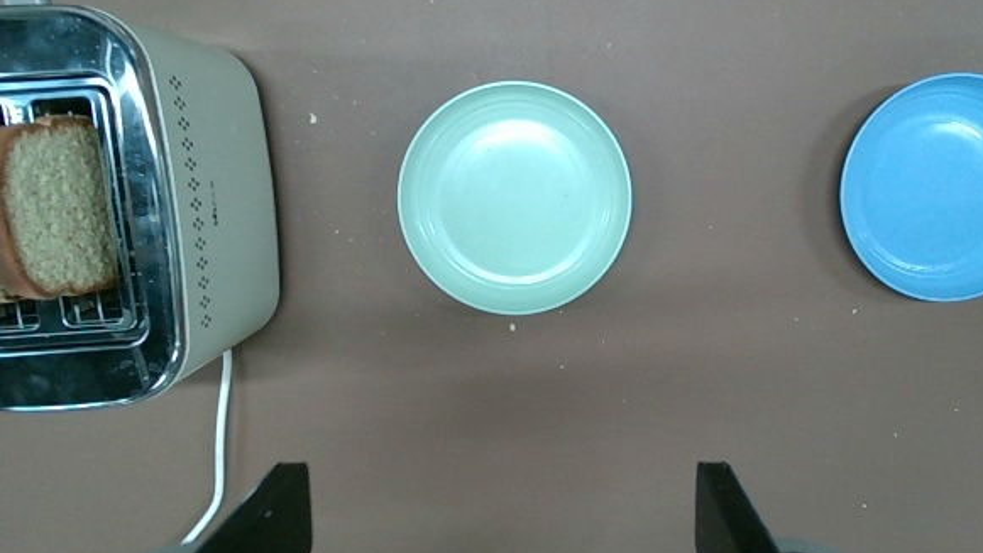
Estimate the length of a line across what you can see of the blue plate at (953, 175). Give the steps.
Real span ≈ 19.5 cm
Edges: (953, 75), (953, 300)
Apparent span = 300 - 75 = 225 px
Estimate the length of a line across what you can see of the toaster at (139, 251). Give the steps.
Real span ≈ 23.5 cm
Edges: (139, 26), (139, 399)
Apparent span = 399 - 26 = 373 px
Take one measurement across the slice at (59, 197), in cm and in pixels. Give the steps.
Real span ≈ 10.4 cm
Edges: (59, 117), (59, 295)
Apparent span = 295 - 117 = 178 px
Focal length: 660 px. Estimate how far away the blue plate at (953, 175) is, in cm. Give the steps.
Depth = focal length × real span / apparent span = 660 × 19.5 / 225 = 57.2 cm
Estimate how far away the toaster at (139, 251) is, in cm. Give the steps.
Depth = focal length × real span / apparent span = 660 × 23.5 / 373 = 41.6 cm
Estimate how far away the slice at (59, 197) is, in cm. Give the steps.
Depth = focal length × real span / apparent span = 660 × 10.4 / 178 = 38.6 cm
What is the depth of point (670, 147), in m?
0.574
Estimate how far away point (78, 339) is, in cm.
40.4
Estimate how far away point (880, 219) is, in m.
0.573
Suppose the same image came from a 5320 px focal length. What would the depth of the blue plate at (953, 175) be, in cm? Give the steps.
Depth = focal length × real span / apparent span = 5320 × 19.5 / 225 = 461.1 cm
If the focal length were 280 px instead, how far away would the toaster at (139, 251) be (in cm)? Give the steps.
Depth = focal length × real span / apparent span = 280 × 23.5 / 373 = 17.6 cm
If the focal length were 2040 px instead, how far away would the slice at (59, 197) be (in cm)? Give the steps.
Depth = focal length × real span / apparent span = 2040 × 10.4 / 178 = 119.2 cm
